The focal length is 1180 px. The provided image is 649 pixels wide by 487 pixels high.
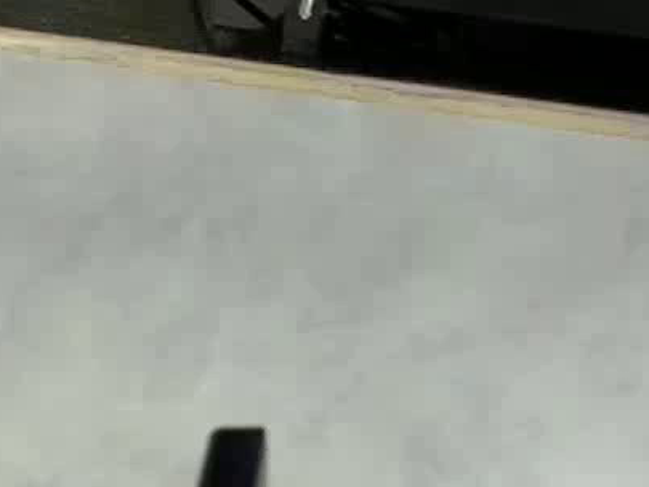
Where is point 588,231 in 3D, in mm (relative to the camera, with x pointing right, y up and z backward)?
(128, 6, -563)

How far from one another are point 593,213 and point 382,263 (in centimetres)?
10.5

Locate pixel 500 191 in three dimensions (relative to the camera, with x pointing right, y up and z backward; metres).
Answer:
(0.085, 0.025, -0.566)

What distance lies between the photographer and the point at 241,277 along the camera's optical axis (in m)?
0.580

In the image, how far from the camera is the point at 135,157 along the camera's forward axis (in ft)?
1.916

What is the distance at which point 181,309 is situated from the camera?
58.3 cm

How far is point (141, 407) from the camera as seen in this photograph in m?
0.586

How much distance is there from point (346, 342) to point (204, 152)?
115 millimetres

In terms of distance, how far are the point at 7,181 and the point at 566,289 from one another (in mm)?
279

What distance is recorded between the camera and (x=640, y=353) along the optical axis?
563 mm

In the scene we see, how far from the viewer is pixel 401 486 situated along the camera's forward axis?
1.888 ft

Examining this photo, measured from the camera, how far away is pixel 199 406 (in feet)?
1.915

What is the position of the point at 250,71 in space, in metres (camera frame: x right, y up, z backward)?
(-0.035, 0.083, -0.581)

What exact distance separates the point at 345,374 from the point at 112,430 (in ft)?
0.395

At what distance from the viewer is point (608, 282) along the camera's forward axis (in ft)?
1.848

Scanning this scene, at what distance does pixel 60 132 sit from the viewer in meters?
0.587

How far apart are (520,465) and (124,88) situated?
267 mm

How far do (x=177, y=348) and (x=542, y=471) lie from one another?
191 mm
